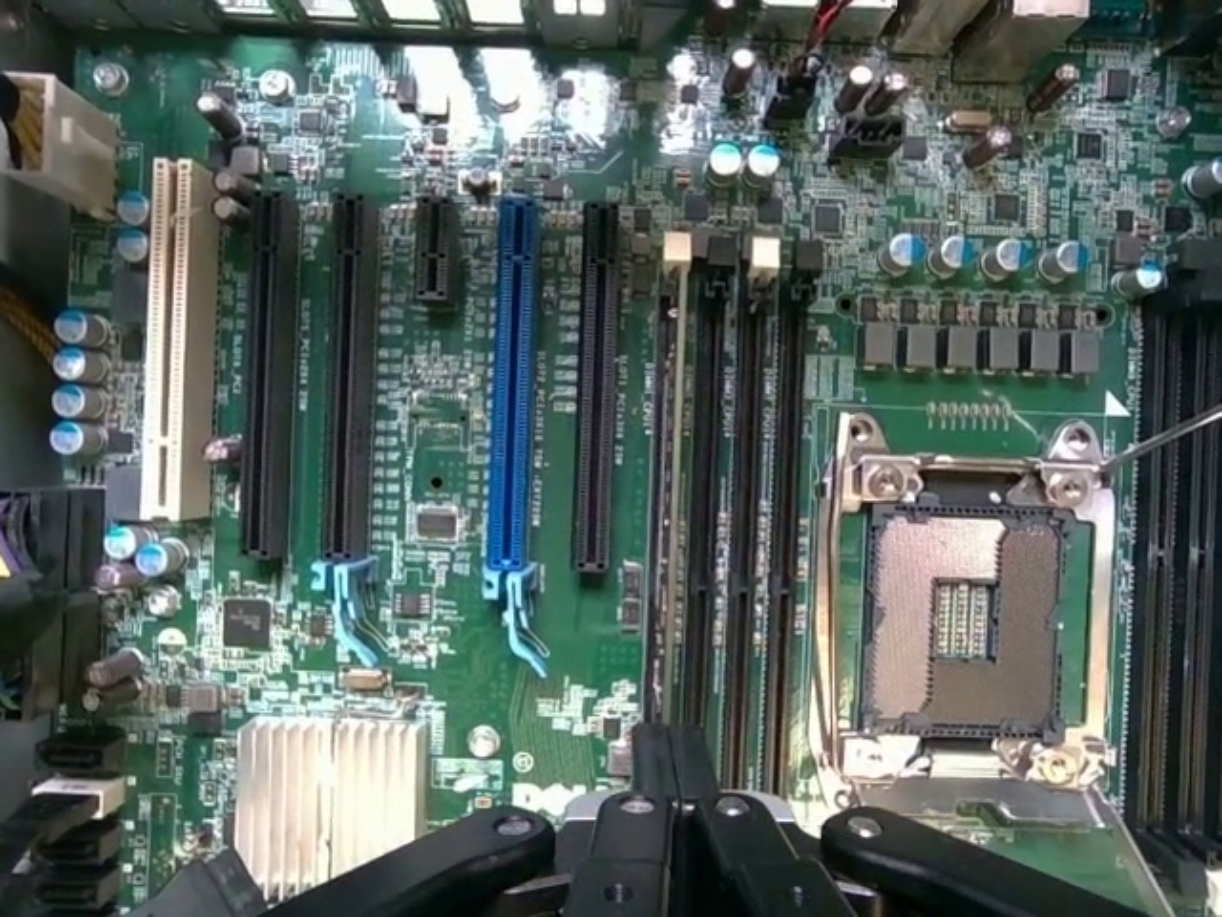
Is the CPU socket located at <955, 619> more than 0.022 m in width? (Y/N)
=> Y.
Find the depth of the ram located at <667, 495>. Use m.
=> Roughly 0.192 m.
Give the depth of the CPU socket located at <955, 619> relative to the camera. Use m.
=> Roughly 0.192 m.
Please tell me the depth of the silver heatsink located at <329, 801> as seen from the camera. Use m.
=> Roughly 0.186 m.
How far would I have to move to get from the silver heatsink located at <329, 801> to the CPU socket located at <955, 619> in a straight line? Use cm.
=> Roughly 16.5 cm.
